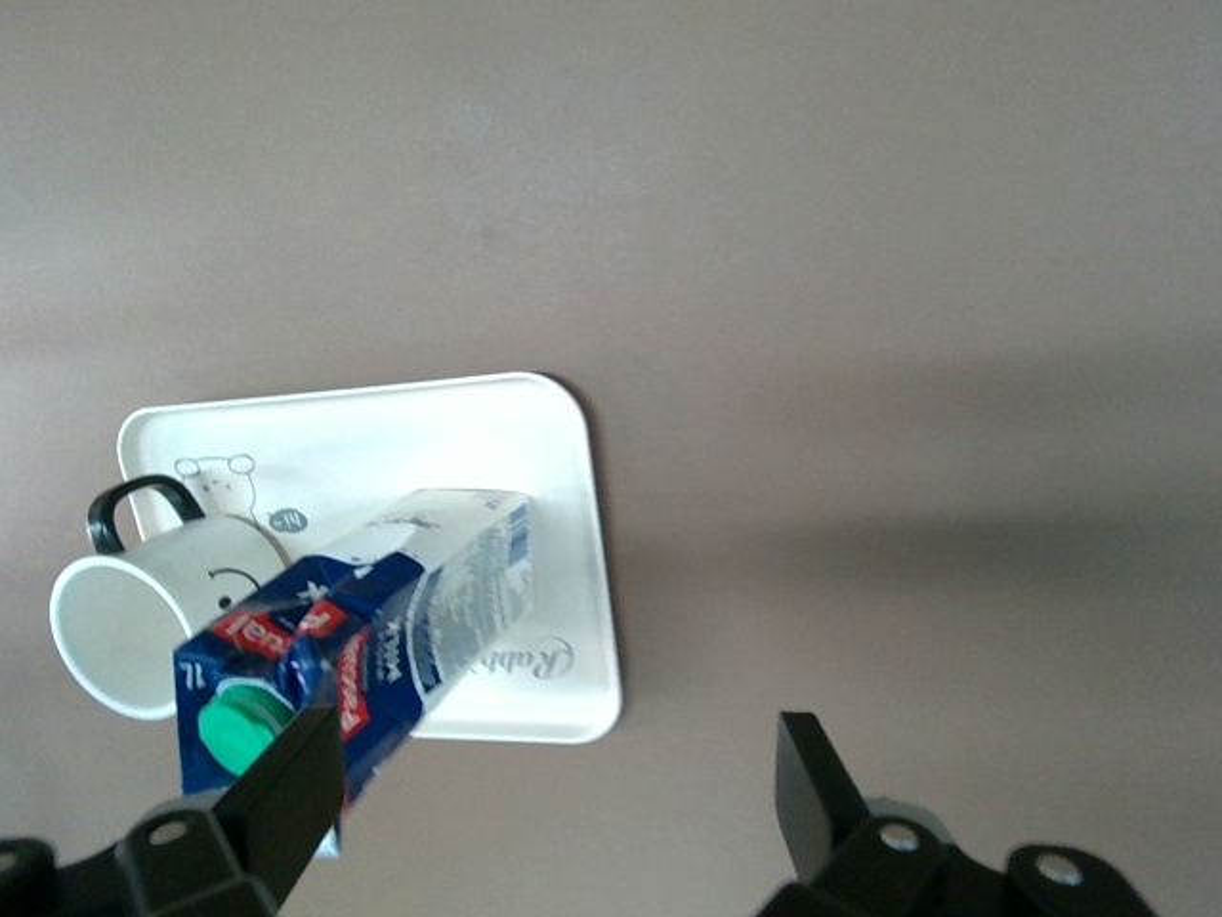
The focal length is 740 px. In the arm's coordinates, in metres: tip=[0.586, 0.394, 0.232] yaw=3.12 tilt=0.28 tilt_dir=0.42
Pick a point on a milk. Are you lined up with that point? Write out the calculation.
Milk: pixel (365, 640)
Where the gripper would land: (702, 472)
Error right in the picture ≈ -0.104 m
Error up in the picture ≈ -0.030 m
Picture right, in the arm's axes = (cos(yaw), sin(yaw)) = (cos(3.12), sin(3.12)) = (-1.000, 0.022)
Picture up, in the arm's axes = (-sin(yaw), cos(yaw)) = (-0.022, -1.000)
Move = error right * picture right + error up * picture up = -0.104 * (-1.000, 0.022) + (-0.030) * (-0.022, -1.000) = (0.105, 0.028) m
New position = tip + move = (0.586, 0.394) + (0.105, 0.028) = (0.691, 0.422) m
Distance to move = sqrt(0.105^2 + 0.028^2) = 0.109 m
Lined up (within 0.02 m)? 0.109 >= 0.02, so no
